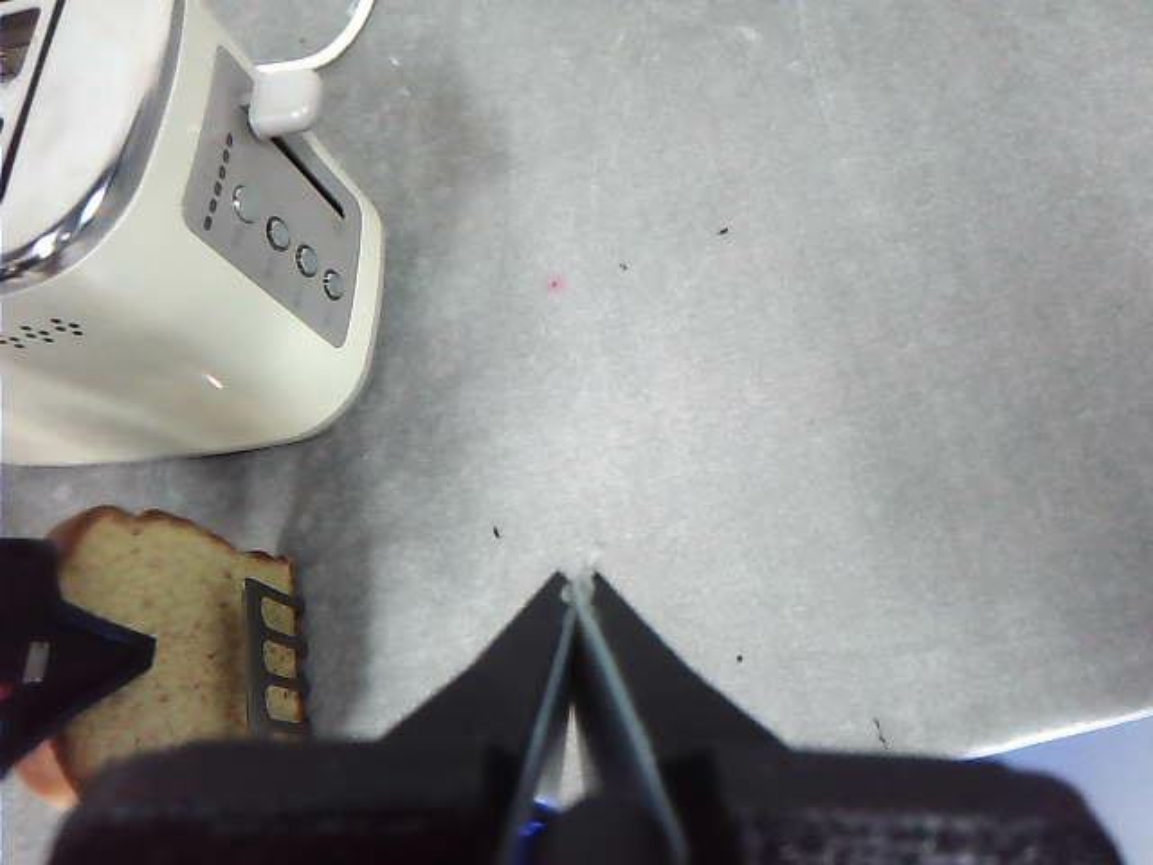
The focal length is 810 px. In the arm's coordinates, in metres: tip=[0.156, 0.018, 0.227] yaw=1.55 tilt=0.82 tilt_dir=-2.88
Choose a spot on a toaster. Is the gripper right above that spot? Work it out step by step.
Toaster: at (127, 343)
Spot straight below the gripper: (736, 703)
Gap right in the image ≈ -0.201 m
Gap up in the image ≈ 0.117 m
Image right, in the arm's axes = (cos(yaw), sin(yaw)) = (cos(1.55), sin(1.55)) = (0.021, 1.000)
Image up, in the arm's axes = (-sin(yaw), cos(yaw)) = (-1.000, 0.021)
Move = gap right · image right + gap up · image up = -0.201 · (0.021, 1.000) + 0.117 · (-1.000, 0.021) = (-0.121, -0.199) m
Target = tip + move = (0.156, 0.018) + (-0.121, -0.199) = (0.035, -0.181) m
Distance to move = √((-0.121)² + (-0.199)²) = 0.233 m
Lined up (within 0.02 m)? 0.233 ≥ 0.02, so no
